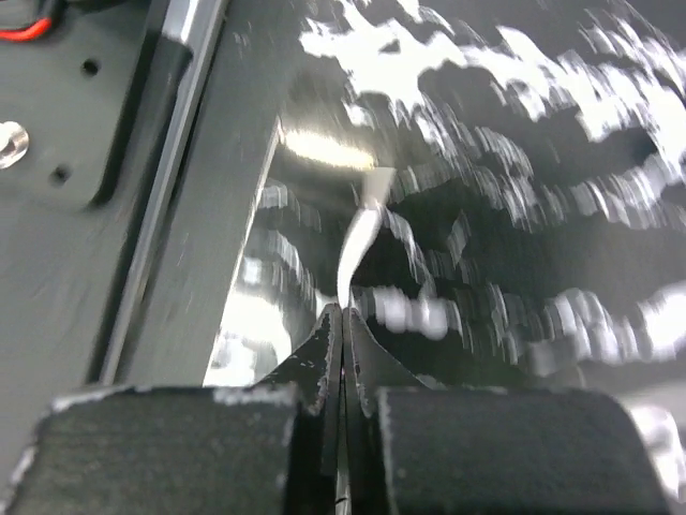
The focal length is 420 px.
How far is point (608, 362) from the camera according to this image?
169mm

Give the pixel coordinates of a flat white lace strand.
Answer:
[361, 227]

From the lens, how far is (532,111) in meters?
0.165

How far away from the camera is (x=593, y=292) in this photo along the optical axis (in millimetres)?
168

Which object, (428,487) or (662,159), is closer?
(428,487)

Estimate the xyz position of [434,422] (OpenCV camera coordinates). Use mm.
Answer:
(7, 12, 32)

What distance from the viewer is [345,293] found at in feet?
0.538

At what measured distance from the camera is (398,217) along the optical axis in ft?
0.539

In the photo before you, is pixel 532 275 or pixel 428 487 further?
pixel 532 275

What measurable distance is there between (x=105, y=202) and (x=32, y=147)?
0.100 ft

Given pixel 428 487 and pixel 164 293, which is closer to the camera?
pixel 428 487

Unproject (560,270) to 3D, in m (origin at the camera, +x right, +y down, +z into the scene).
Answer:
(0.085, 0.004, 0.167)

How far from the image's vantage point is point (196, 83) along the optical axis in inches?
6.40

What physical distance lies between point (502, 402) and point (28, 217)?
7.18 inches

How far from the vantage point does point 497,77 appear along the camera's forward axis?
0.164 meters

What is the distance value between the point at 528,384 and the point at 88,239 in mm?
181

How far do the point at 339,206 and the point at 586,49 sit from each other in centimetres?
11.7

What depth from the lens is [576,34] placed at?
0.165 m
